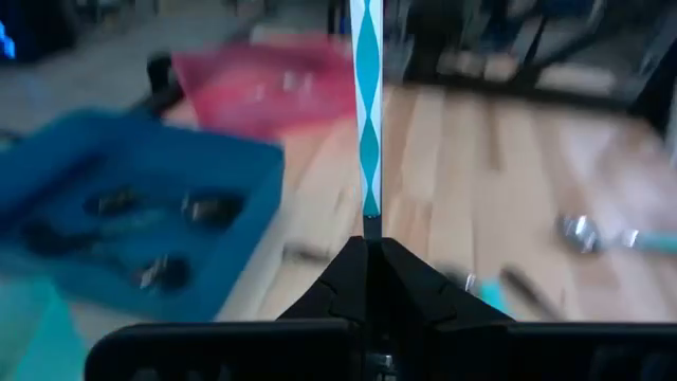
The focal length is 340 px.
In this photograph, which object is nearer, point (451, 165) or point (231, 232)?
point (231, 232)

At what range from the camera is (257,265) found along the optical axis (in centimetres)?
31.6

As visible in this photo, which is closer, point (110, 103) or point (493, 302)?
point (493, 302)

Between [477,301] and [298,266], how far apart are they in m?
0.26

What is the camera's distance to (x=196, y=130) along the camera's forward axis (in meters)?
0.36

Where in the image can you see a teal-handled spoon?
(368, 116)

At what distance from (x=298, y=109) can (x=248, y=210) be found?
23.0 cm

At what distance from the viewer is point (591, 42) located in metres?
0.52

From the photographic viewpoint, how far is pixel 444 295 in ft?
0.22

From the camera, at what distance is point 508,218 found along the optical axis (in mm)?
373

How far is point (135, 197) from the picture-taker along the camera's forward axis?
0.37 metres

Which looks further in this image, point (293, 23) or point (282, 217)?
point (293, 23)

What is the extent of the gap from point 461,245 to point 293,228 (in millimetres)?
171

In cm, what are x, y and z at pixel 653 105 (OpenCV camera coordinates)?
(49.4, -14.1, 53.8)

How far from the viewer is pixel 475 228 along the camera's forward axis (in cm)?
36.2

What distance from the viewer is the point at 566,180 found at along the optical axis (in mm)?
430

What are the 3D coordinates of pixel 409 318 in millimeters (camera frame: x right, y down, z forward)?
(14, 25, 70)

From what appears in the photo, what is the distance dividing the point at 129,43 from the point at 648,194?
369.4 centimetres
